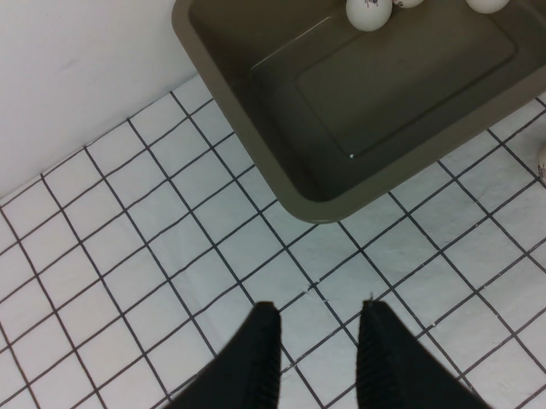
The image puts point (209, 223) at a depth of 17.6 inches.
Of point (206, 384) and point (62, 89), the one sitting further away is point (62, 89).
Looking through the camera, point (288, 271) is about 16.4 inches away.
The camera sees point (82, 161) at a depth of 19.5 inches.
